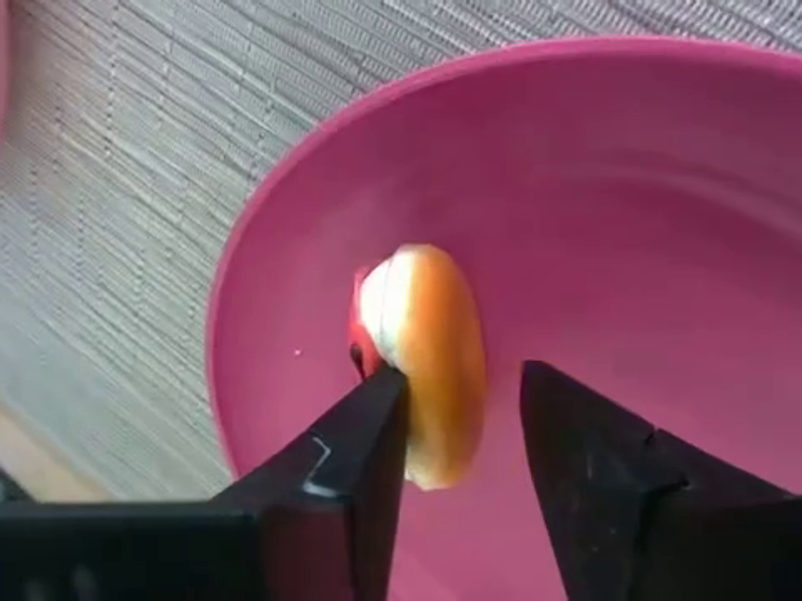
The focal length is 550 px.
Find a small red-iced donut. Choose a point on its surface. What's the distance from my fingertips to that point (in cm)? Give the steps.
Where the fingertips would meet: pixel (477, 394), depth ~ 10.9 cm
Small red-iced donut: pixel (425, 361), depth ~ 9.6 cm
Forward = object depth - fingertip depth = 9.6 - 10.9 = -1.3 cm
Right of the fingertips ~ -1.0 cm
Down from the fingertips ~ -0.8 cm
Total distance = sqrt(forward**2 + right**2 + down**2) = sqrt((-1.3)**2 + (-1.0)**2 + (-0.8)**2) = 1.8 cm
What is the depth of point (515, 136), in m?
0.10
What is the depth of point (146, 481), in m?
0.25
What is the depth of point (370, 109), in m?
0.11
